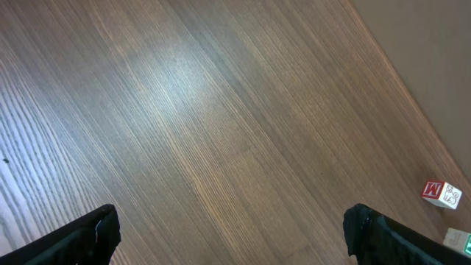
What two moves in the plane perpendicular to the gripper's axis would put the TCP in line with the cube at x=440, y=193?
right by 11.8 in and down by 6.4 in
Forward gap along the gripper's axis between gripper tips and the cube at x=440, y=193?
~8.0 in
